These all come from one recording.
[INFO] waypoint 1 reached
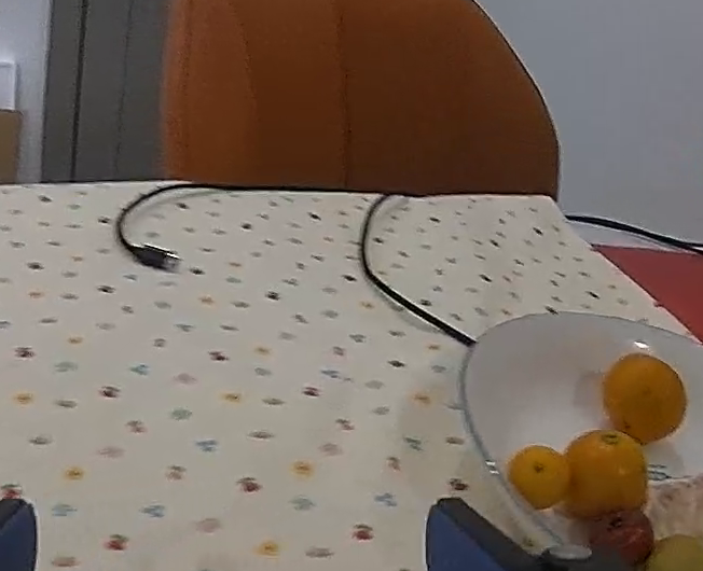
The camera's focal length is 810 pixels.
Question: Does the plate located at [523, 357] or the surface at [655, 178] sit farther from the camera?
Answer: the surface at [655, 178]

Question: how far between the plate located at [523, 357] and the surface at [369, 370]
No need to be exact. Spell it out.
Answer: seventy-five millimetres

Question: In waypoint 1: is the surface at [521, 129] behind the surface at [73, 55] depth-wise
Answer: nope

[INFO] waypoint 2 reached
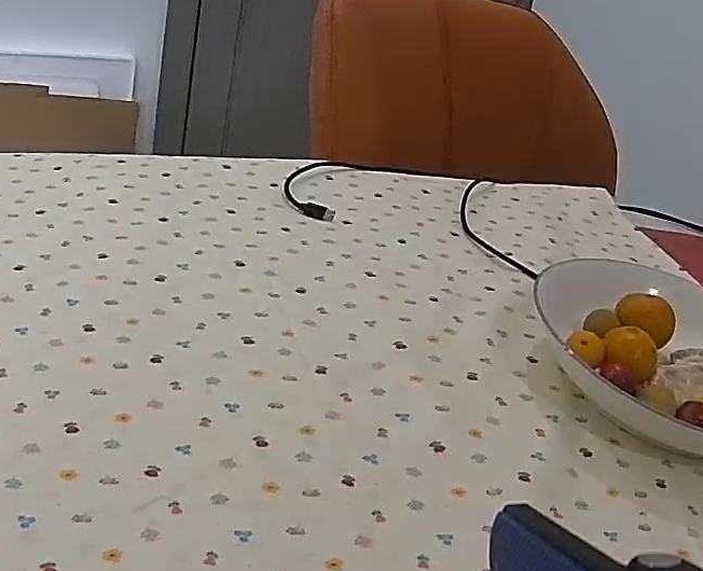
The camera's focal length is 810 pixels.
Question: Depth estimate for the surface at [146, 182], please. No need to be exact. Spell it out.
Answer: six hundred twenty millimetres

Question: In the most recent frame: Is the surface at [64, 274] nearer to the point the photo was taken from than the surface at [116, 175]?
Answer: yep

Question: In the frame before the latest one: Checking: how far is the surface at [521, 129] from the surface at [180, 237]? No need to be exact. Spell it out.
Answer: four hundred seventy-seven millimetres

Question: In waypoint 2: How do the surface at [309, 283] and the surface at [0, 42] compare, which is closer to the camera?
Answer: the surface at [309, 283]

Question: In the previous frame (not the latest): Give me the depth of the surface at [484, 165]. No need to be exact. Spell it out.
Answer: eight hundred thirty-six millimetres

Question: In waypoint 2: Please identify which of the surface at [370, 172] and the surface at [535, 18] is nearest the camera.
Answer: the surface at [370, 172]

